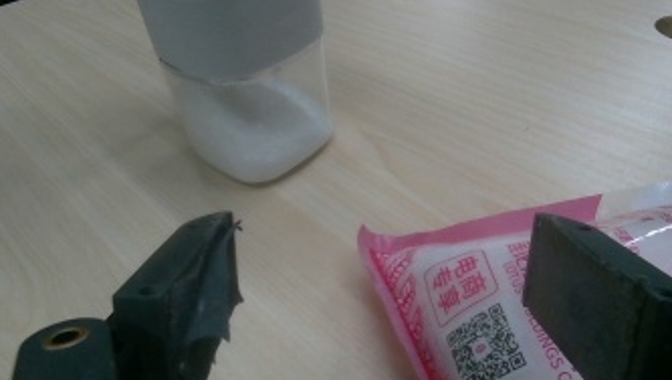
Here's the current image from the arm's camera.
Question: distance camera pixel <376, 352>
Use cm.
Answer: around 17.2 cm

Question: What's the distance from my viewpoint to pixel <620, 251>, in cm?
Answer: around 7.5 cm

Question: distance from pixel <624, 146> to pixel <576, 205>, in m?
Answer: around 0.103 m

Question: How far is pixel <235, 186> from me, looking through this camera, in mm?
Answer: around 247 mm

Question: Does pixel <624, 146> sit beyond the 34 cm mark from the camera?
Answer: no

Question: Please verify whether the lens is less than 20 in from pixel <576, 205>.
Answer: yes

